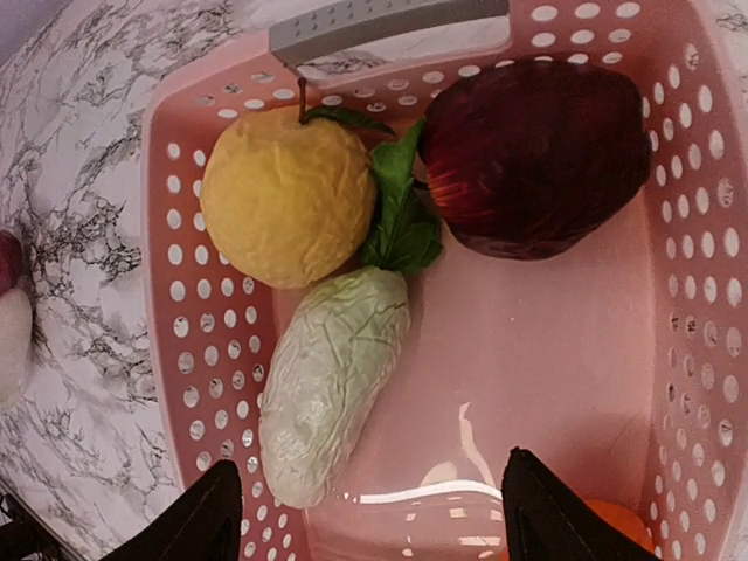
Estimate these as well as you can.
1. Please say which is farther from the gripper's fingertips: the pink basket at (598, 357) or the green leaf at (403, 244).
The pink basket.
2. From where the camera sits, is the red fruit at (535, 151) farther or closer than the pink basket at (598, 357)?
Closer.
3. Should the green leaf go down or up in the frame in order to reach the red fruit at (535, 151)?
Up.
4. I need the green leaf at the red fruit at (535, 151). Do I move it left or right in the picture?
Right.
